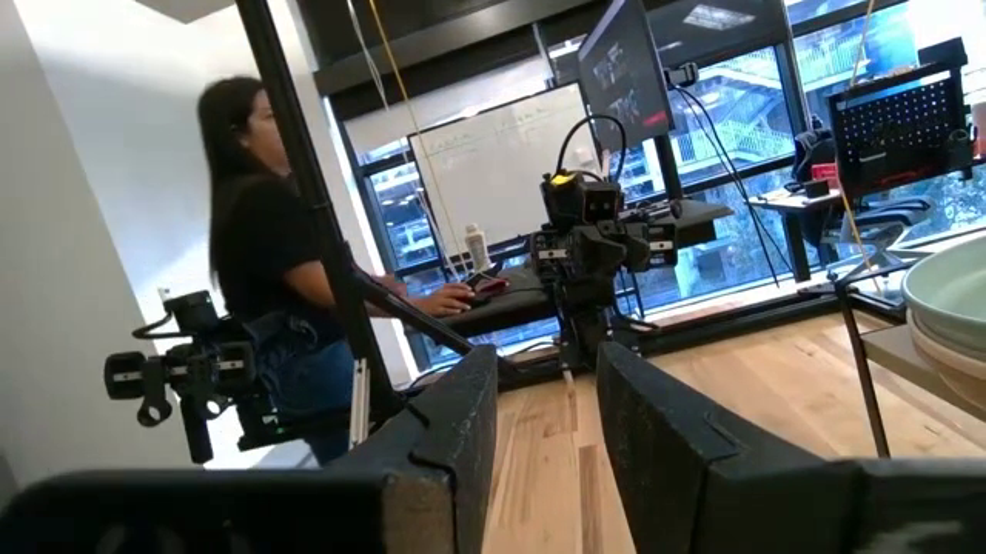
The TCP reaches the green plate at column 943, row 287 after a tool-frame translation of 21 centimeters to the right, 4 centimeters down and 13 centimeters forward.
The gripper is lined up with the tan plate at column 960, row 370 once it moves 17 centimeters to the right and 5 centimeters down.
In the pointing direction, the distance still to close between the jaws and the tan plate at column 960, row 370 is 8 centimeters.
